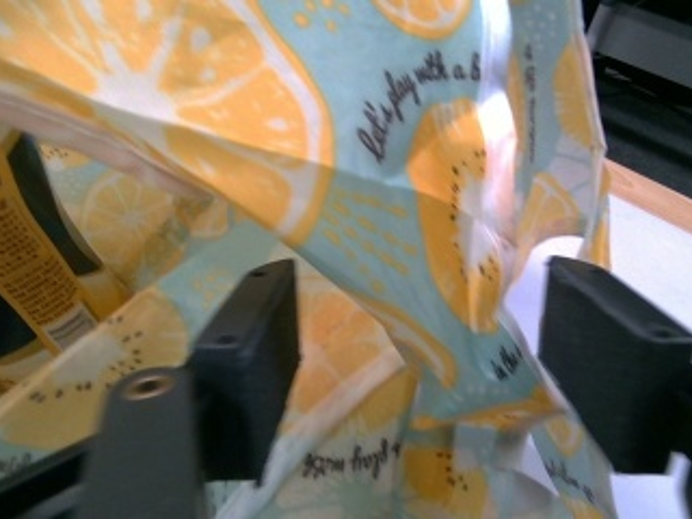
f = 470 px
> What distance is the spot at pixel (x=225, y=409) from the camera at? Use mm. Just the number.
68
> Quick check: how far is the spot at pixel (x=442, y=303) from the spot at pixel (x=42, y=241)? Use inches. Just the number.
5.7
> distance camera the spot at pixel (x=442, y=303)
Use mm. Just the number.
91
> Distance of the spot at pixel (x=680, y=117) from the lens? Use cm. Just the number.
164.5
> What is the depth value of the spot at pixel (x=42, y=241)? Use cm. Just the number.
16.7
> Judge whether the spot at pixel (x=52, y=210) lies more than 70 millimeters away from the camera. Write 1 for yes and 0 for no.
1
